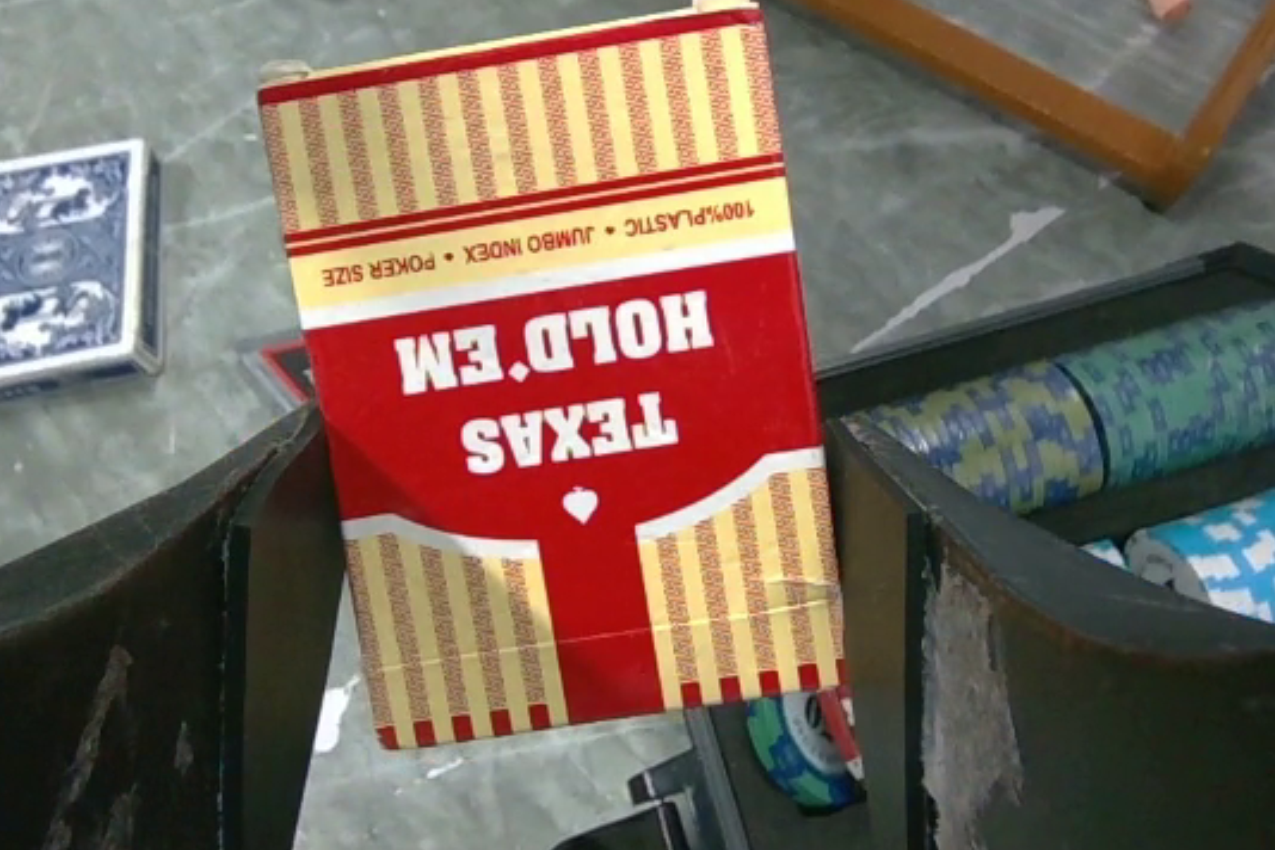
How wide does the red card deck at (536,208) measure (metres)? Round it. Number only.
0.06
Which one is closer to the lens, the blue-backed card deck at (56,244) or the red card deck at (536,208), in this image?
red card deck
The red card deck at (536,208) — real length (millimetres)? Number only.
89
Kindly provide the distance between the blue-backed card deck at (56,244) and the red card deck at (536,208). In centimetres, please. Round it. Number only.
30
